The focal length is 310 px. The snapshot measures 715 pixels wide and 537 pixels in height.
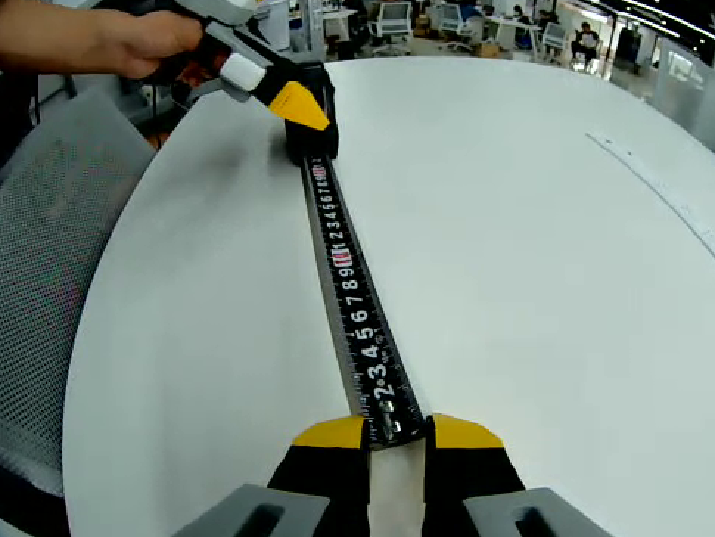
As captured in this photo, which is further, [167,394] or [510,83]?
[510,83]

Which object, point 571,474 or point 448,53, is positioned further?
point 448,53

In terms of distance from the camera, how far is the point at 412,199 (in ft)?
0.720

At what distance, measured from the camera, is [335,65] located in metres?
0.526

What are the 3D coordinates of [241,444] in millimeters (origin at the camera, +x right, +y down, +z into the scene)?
(-56, 79, 120)

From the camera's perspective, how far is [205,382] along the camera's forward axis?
5.52 inches

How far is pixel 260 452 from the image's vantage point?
0.117 meters

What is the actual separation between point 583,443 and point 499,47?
4774 mm

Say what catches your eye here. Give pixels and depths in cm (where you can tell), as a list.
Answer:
- blade (353, 314): 14.6 cm
- mesh chair (12, 314)

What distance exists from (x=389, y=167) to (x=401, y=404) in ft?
0.638

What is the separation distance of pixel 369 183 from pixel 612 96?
730 millimetres

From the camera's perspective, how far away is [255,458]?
0.379ft

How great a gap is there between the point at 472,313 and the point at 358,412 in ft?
0.263

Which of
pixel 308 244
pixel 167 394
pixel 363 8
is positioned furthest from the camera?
pixel 363 8

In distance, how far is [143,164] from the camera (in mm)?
333

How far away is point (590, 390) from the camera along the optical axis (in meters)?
0.117

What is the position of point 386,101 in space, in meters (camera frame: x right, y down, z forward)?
(0.033, -0.216, 0.360)

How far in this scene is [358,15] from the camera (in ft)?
9.736
